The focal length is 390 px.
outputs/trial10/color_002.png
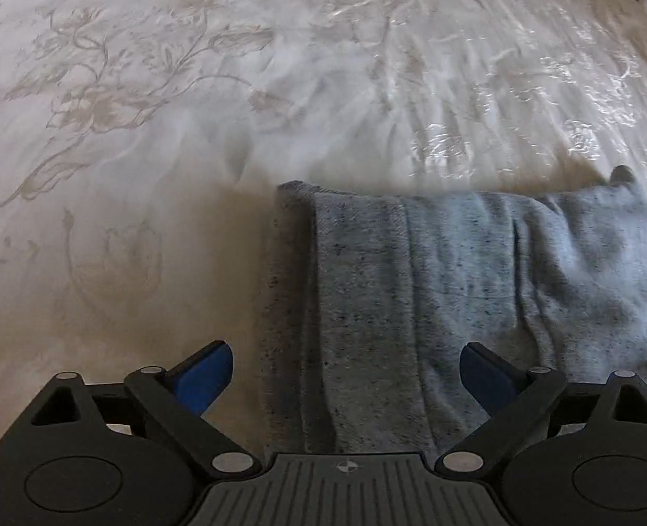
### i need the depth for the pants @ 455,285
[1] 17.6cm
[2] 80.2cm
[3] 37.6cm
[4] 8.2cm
[1]

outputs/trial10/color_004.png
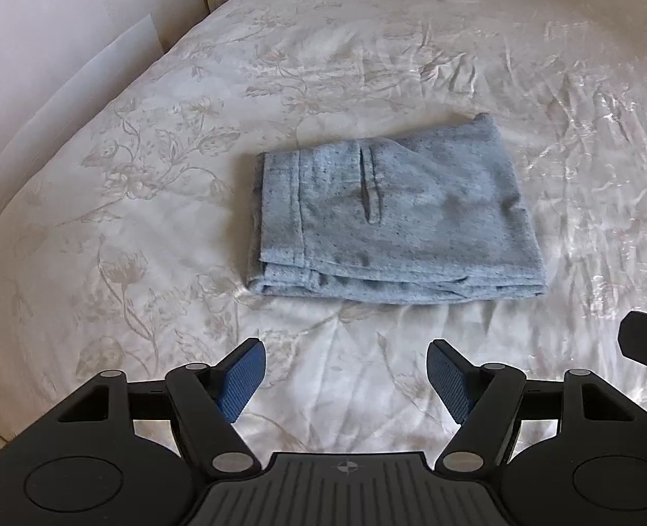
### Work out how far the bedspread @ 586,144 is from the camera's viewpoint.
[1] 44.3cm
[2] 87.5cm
[1]

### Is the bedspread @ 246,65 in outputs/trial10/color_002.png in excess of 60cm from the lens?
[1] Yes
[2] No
[2]

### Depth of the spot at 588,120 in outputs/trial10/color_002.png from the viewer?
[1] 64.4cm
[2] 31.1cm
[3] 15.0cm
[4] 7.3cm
[2]

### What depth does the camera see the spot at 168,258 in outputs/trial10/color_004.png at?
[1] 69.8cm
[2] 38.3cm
[2]

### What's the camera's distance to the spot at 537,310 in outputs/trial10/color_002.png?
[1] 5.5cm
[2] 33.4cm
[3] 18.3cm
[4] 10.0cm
[3]

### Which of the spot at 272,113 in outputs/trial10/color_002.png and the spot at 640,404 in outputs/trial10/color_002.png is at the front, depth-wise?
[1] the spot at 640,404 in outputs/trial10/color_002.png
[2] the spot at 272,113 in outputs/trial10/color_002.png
[1]

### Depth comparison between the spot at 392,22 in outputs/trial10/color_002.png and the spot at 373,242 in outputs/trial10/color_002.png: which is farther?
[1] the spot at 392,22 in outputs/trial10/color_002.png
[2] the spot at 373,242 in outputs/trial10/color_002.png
[1]

